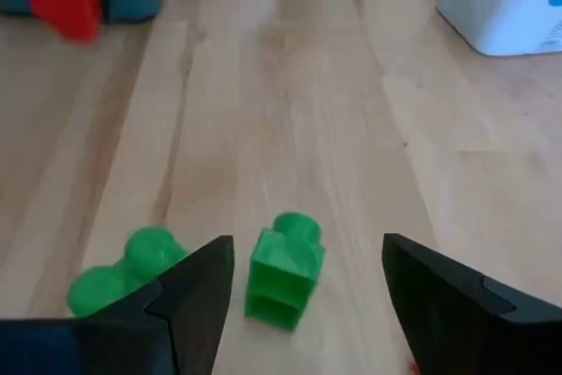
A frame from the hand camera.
**How much should the hand move in the plane at right angles to the fingers to point right at the block seen at (288, 253)?**
left by 0.005 metres and down by 0.026 metres

**Determine if the end effector, advanced 0.017 metres along its pointing direction, would still be short of the block seen at (288, 253). True or false?**
true

